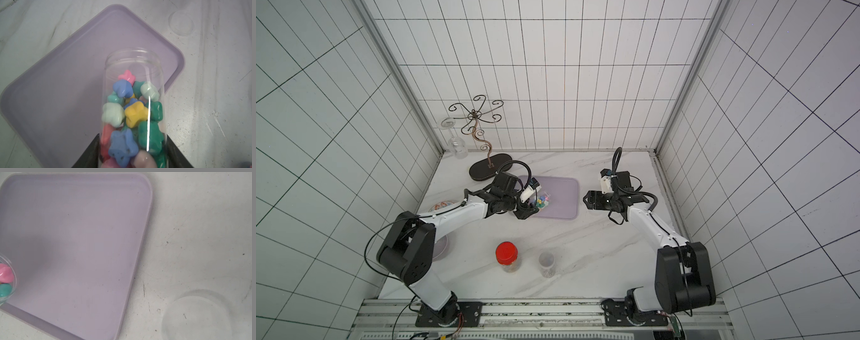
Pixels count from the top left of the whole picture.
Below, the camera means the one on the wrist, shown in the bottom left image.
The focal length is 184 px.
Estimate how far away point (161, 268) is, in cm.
21.6
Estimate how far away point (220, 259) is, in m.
0.193
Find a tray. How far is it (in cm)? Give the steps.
Position in the image: (71, 247)
Edge pixels: (40, 329), (81, 172)
Size in the image = sqrt((81 - 40)^2 + (329 - 172)^2) = 162 px
Actual size: about 23.2 cm
Depth = focal length * actual size / size in the image = 184 * 23.2 / 162 = 26.4 cm
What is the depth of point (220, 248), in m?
0.195
